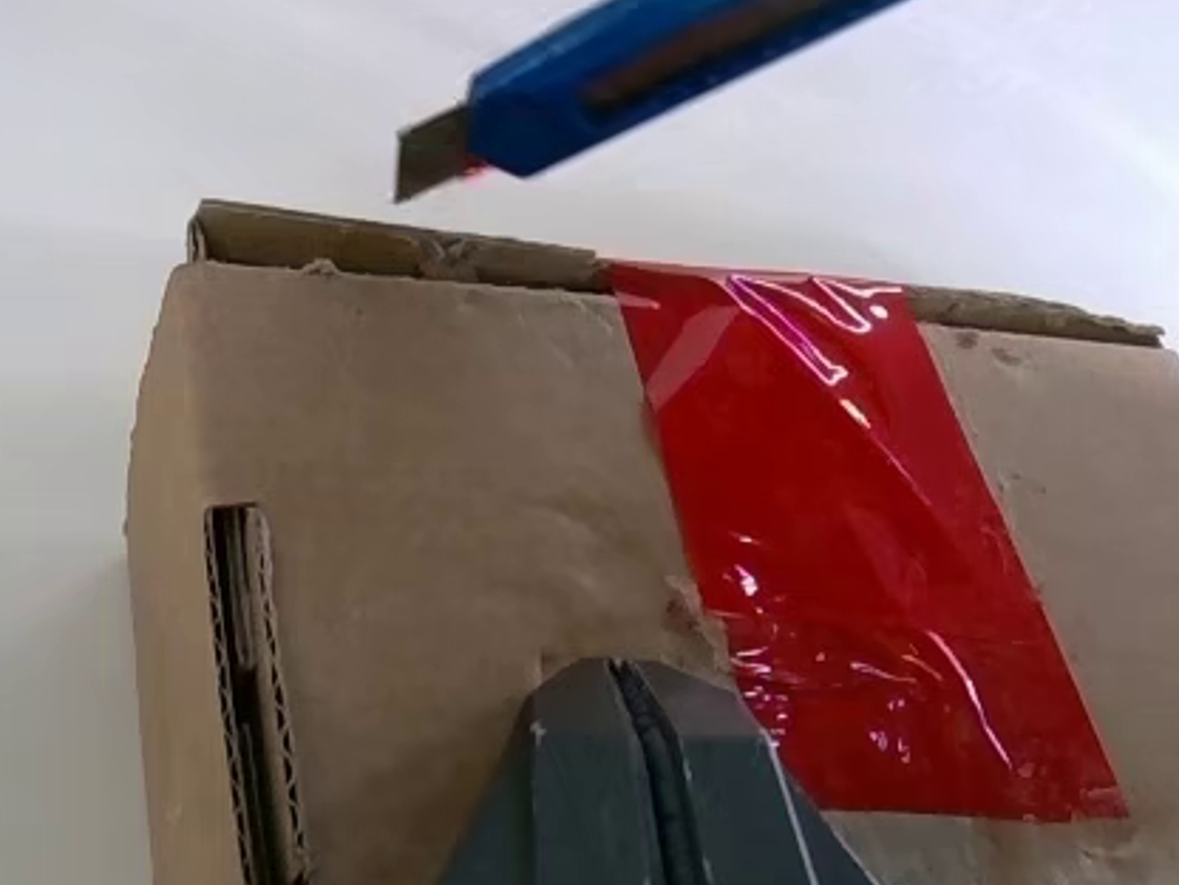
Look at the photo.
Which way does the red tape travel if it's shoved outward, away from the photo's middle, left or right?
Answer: right
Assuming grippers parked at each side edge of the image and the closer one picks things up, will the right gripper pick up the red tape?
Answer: yes
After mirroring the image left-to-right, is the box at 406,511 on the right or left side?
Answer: right
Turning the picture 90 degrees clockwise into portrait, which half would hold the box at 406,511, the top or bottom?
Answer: top
